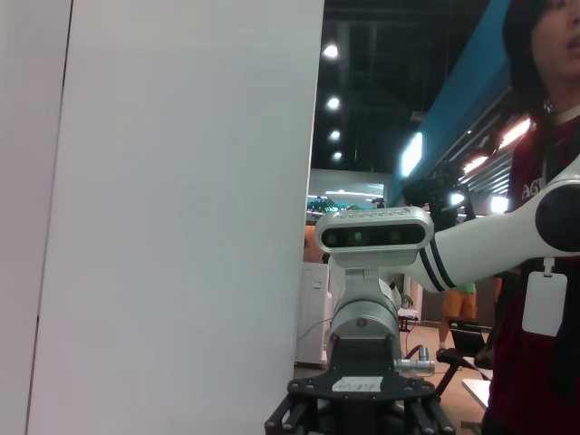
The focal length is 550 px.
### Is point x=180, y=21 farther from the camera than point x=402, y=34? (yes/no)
No.

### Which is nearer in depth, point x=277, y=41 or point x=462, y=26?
Point x=277, y=41.

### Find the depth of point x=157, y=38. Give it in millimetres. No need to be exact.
Roughly 838 millimetres.

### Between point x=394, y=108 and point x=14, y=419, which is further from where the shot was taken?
Point x=394, y=108.

